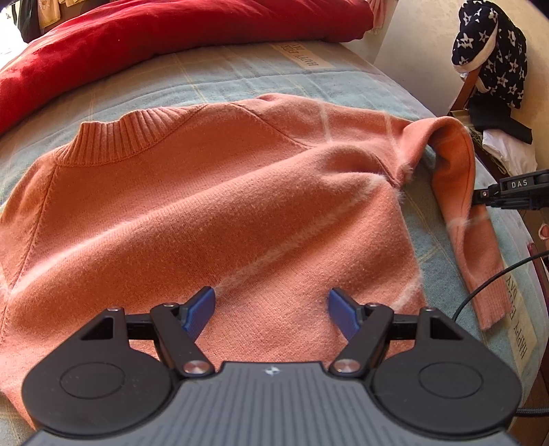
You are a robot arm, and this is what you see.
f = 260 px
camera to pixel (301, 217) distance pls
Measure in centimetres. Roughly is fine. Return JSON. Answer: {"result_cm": 19}
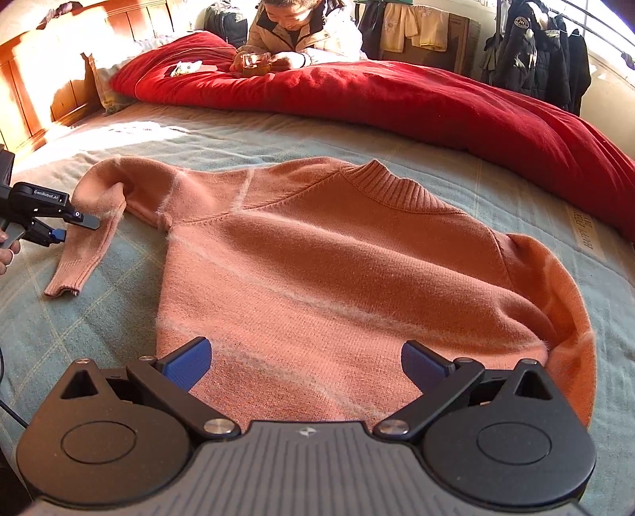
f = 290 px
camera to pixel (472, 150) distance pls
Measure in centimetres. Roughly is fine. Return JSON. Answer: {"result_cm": 46}
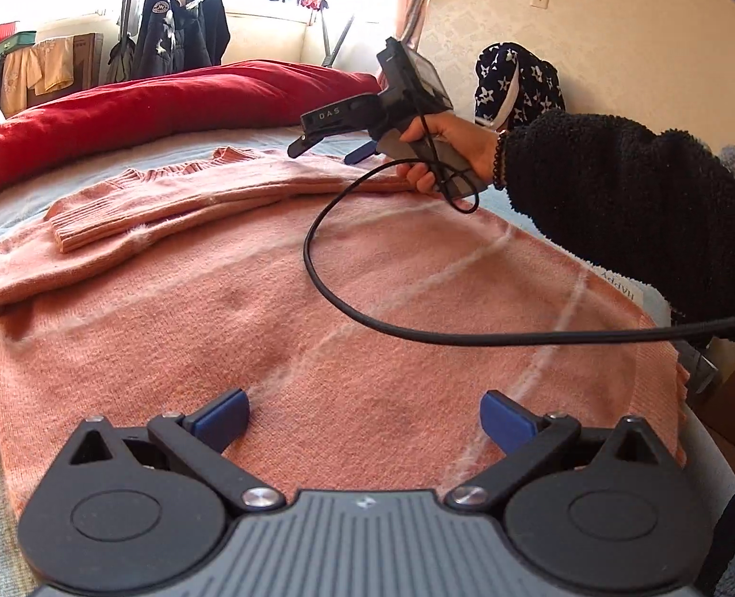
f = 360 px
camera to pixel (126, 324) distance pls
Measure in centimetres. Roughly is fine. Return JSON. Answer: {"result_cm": 15}
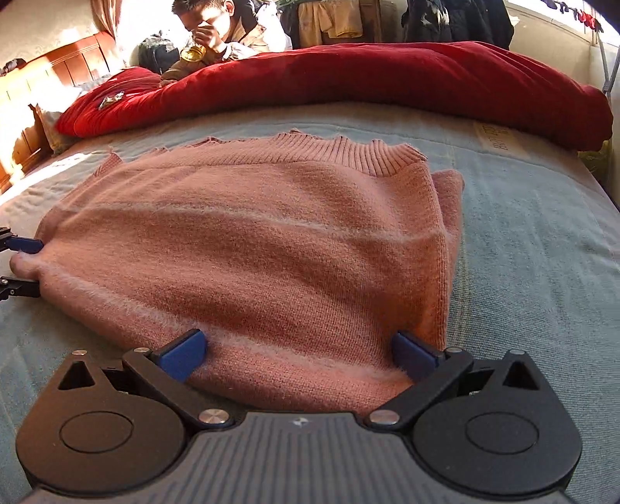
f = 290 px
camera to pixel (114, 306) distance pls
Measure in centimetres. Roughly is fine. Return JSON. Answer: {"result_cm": 15}
